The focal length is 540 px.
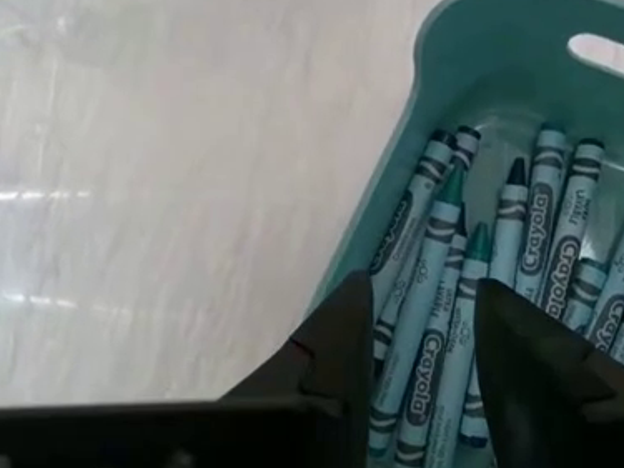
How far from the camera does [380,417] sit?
0.537ft

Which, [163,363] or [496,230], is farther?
[163,363]

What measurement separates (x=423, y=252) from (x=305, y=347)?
101mm

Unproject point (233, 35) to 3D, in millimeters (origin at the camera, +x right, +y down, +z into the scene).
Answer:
(-30, -78, 212)

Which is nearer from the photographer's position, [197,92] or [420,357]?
[420,357]

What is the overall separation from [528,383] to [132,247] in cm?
16.6

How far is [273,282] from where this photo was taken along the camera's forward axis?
0.628ft

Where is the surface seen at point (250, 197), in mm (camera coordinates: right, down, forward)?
(-22, -14, 199)

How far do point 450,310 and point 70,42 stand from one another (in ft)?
0.611

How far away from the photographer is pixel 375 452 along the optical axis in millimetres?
163

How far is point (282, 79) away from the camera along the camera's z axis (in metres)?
0.204

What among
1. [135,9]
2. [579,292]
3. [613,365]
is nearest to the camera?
[613,365]

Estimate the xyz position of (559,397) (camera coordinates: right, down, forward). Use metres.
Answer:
(0.030, 0.020, 0.062)

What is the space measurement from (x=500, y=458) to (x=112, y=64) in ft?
0.672

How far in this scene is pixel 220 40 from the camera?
0.698ft

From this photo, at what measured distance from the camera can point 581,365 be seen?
0.211ft

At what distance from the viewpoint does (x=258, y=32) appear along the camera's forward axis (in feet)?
0.687

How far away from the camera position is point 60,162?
0.219m

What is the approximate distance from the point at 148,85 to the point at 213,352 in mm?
107

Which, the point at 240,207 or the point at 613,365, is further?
the point at 240,207

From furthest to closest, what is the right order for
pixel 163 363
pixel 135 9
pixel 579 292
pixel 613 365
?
pixel 135 9, pixel 163 363, pixel 579 292, pixel 613 365

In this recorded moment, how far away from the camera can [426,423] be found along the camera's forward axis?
162 mm

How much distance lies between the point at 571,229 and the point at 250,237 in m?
0.109
